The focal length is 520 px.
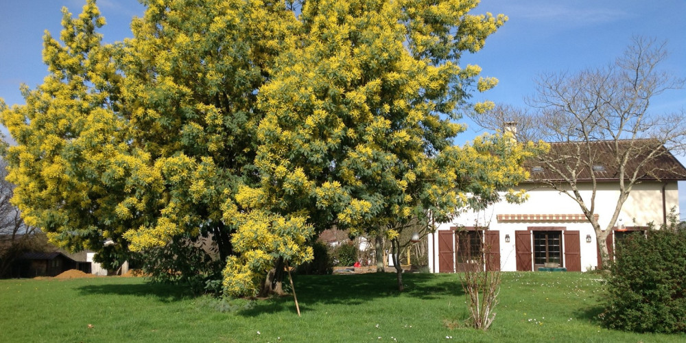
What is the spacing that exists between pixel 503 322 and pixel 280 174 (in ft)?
15.8

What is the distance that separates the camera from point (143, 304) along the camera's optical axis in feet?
38.0

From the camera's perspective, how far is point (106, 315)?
10.1 meters

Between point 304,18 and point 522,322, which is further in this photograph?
point 304,18

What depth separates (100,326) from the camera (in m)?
9.06

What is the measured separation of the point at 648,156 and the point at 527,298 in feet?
34.3

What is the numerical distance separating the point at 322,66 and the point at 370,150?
5.95ft

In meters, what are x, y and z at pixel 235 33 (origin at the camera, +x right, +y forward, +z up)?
(-2.28, 11.05, 2.91)

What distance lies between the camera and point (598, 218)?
2280cm

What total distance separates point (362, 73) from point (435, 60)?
3.06 m

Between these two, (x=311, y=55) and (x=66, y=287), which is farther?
(x=66, y=287)

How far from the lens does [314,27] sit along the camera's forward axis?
36.3 feet

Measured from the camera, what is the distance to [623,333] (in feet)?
28.3

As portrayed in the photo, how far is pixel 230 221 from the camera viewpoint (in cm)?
1058

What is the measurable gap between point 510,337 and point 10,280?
23.8 m

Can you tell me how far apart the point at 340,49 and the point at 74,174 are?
6.14m

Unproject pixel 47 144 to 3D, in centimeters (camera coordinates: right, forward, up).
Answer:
(-660, 1165, 61)

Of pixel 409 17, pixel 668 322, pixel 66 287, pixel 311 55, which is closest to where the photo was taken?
pixel 668 322

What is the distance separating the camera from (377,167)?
9750mm

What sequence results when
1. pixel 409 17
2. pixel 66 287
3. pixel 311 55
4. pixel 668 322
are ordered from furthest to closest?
pixel 66 287
pixel 409 17
pixel 311 55
pixel 668 322

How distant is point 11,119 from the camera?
41.4ft

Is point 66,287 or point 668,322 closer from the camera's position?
point 668,322

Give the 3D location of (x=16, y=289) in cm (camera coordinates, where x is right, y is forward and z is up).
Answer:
(-1050, 1675, -380)
